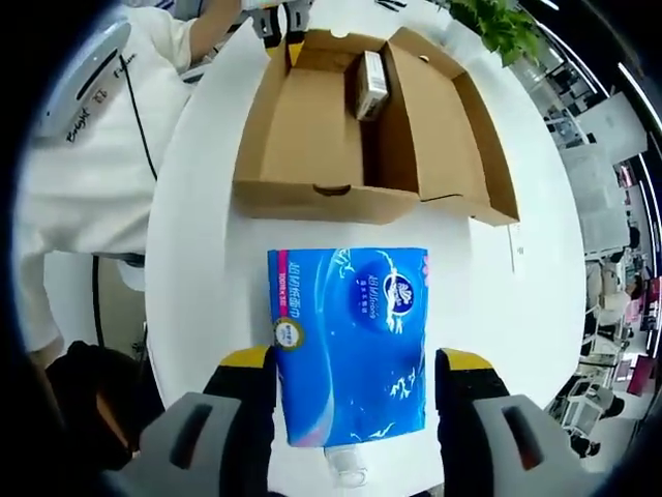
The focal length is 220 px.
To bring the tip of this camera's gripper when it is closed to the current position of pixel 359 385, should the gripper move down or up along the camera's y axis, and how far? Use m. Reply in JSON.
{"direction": "down", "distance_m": 0.020}

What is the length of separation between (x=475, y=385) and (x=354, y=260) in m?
0.087

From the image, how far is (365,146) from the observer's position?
27.2 centimetres

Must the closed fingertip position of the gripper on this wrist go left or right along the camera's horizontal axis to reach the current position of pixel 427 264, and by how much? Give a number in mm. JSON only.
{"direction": "right", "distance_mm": 38}

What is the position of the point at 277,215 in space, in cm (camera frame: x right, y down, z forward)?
(-7.5, -3.9, 22.2)

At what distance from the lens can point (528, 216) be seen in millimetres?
358

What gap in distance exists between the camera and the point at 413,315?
119mm

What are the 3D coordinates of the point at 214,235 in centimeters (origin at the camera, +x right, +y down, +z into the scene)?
(-15.4, -1.9, 21.6)

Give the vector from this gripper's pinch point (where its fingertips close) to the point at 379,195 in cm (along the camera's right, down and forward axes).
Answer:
(1.3, -10.2, 4.4)

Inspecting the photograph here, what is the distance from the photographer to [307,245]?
241 millimetres

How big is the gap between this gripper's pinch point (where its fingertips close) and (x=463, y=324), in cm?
22.4

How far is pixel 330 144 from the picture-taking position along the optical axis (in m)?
0.260

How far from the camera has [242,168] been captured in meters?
0.158

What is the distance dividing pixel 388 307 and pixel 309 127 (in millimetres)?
254

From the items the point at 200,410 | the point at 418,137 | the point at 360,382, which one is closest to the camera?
the point at 200,410

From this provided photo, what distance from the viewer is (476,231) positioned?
12.01 inches

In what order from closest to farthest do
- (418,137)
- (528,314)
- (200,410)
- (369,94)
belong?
(200,410), (418,137), (369,94), (528,314)

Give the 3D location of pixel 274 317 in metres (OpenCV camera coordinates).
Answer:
(-0.041, 0.036, 0.113)

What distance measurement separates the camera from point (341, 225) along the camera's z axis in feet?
0.833

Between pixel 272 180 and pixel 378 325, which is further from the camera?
pixel 272 180

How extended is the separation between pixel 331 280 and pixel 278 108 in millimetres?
274

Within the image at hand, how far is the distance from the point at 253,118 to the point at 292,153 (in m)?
0.085

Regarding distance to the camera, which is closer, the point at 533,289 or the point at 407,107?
the point at 407,107

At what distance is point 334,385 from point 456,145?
0.921ft

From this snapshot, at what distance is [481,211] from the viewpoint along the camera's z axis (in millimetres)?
190

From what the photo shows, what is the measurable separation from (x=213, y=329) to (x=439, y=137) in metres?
0.336

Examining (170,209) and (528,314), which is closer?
(170,209)
